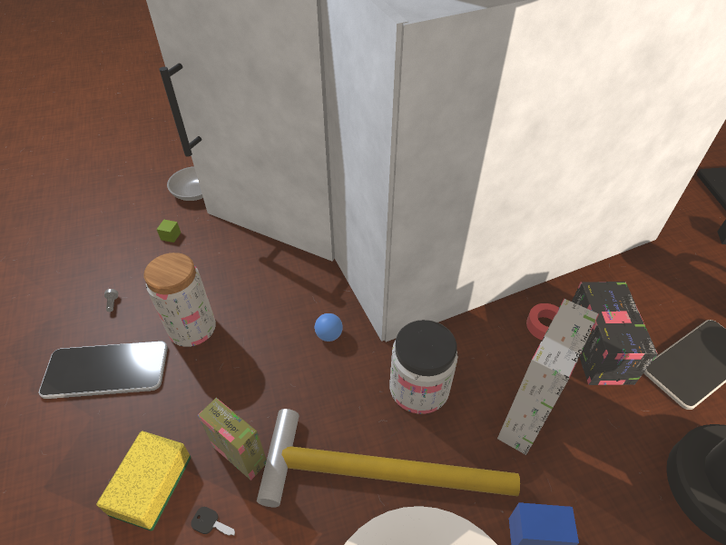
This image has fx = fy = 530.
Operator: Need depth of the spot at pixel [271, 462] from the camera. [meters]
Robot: 0.62 m.
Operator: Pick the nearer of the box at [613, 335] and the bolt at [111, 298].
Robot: The box.
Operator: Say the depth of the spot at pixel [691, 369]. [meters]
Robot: 0.73 m.
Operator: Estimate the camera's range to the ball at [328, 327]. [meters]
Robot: 0.74 m.
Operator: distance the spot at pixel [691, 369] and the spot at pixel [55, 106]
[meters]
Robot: 1.31 m.
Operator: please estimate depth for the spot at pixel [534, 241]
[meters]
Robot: 0.75 m.
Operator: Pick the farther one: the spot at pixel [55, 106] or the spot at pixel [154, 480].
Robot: The spot at pixel [55, 106].
